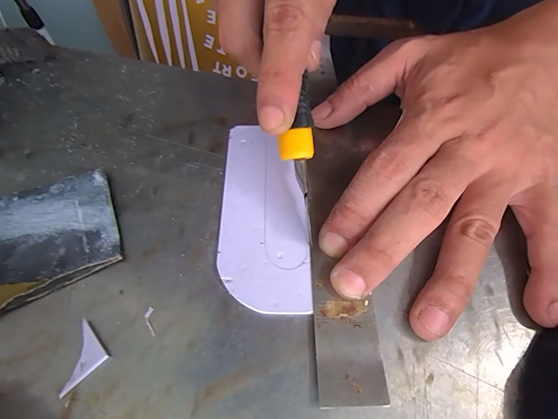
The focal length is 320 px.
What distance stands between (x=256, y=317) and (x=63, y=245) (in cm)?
9.7

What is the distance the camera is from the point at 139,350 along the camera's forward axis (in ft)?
0.43

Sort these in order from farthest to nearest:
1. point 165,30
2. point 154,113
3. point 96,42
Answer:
point 96,42 > point 165,30 > point 154,113

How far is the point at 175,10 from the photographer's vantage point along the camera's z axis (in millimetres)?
796

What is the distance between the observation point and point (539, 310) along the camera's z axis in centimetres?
13.0

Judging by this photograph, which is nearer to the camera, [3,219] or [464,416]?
[464,416]

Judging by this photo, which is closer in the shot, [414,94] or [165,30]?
[414,94]

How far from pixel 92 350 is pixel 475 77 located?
20.8 cm

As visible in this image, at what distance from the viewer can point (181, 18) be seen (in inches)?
31.77

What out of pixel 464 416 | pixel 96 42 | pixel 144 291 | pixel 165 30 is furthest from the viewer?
pixel 96 42

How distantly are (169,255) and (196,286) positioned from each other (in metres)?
0.02

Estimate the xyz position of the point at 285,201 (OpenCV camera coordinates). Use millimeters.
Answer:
(3, -4, 163)

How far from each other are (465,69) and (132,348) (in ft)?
0.65

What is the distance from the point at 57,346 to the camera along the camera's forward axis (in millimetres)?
132

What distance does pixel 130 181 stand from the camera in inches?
6.83

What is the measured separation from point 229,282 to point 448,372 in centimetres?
9.6

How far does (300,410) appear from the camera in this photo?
0.391 ft

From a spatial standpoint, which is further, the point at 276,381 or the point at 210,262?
the point at 210,262

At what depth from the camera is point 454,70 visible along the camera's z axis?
15.6 centimetres

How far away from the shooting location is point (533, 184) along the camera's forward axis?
14.8cm

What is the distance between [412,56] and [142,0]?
852mm

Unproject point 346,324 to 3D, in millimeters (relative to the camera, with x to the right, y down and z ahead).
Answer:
(28, 48, 132)

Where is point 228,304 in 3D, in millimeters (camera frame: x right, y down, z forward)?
(-22, 41, 140)
